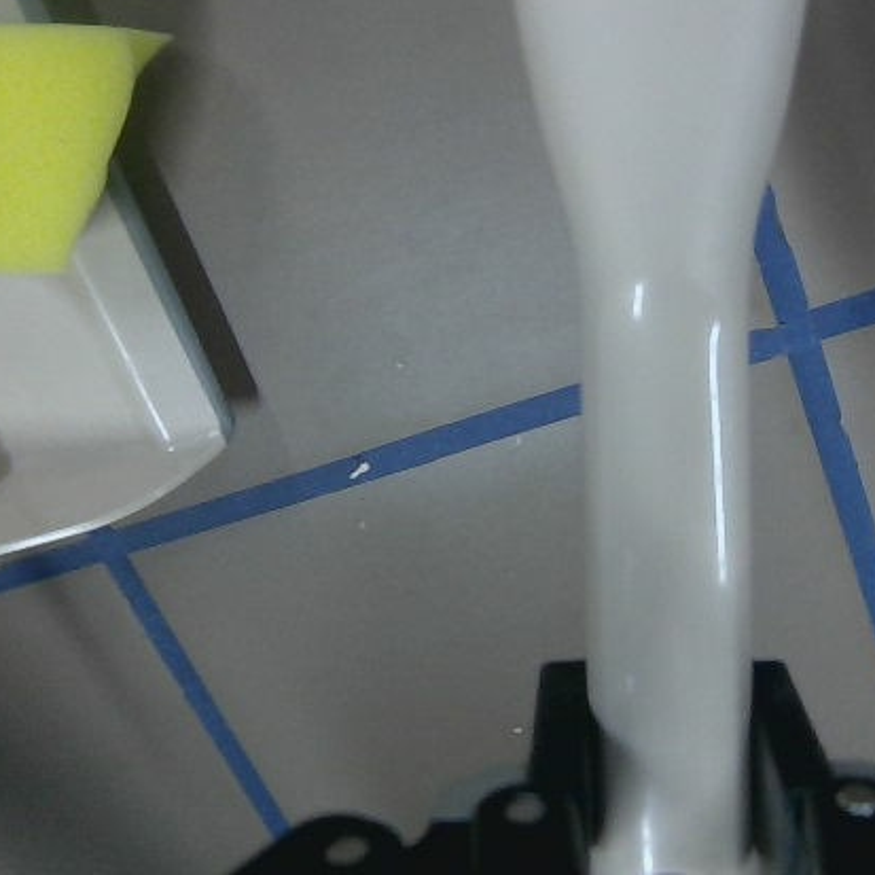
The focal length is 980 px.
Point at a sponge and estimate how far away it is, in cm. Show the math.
Position in the image: (18, 106)
Opposite edges: (38, 24), (38, 272)
Size in the image = 272 - 24 = 248 px
Physical size: about 6.3 cm
Distance from the camera = focal length * physical size / size in the image = 980 * 6.3 / 248 = 24.9 cm
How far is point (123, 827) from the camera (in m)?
0.384
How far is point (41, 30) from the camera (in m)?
0.241
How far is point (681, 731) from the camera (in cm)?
12.9
